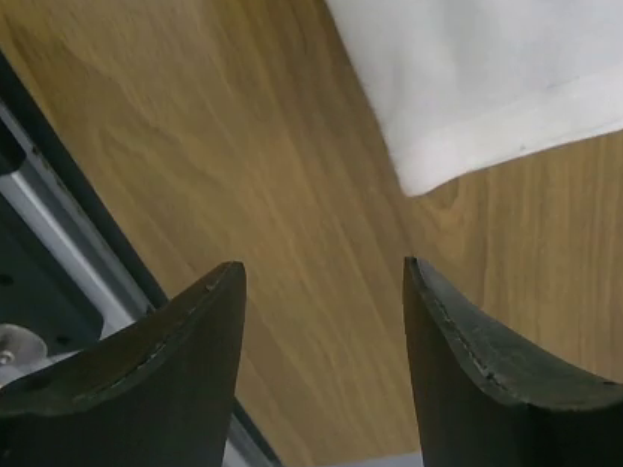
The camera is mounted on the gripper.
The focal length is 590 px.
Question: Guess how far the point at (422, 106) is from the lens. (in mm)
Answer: 181

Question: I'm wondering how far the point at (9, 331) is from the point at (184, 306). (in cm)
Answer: 18.9

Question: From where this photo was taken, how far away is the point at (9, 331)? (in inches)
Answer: 10.3

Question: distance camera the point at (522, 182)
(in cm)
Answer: 20.5

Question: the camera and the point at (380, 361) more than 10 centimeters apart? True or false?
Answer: true

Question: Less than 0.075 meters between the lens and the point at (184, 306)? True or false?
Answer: false

